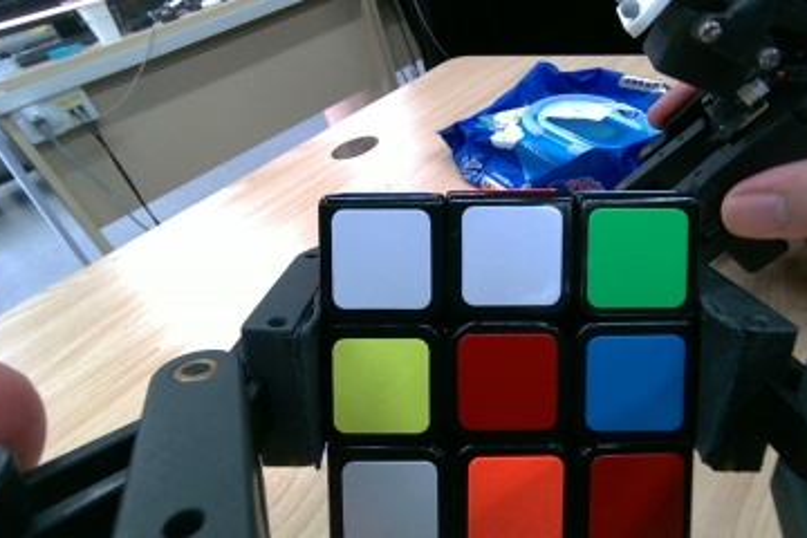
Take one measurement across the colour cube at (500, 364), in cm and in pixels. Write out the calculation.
Real size ≈ 6.2 cm
Opposite edges: (321, 364), (696, 364)
Size in pixels = 696 - 321 = 375 px
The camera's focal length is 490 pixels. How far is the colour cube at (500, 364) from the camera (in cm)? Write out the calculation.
Distance from the camera = focal length × real size / size in pixels = 490 × 6.2 / 375 = 8.1 cm
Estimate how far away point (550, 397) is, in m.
0.080
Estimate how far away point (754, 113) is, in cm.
16.2
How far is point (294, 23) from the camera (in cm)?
157.8
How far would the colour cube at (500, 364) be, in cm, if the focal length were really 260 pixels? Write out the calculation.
Distance from the camera = focal length × real size / size in pixels = 260 × 6.2 / 375 = 4.3 cm
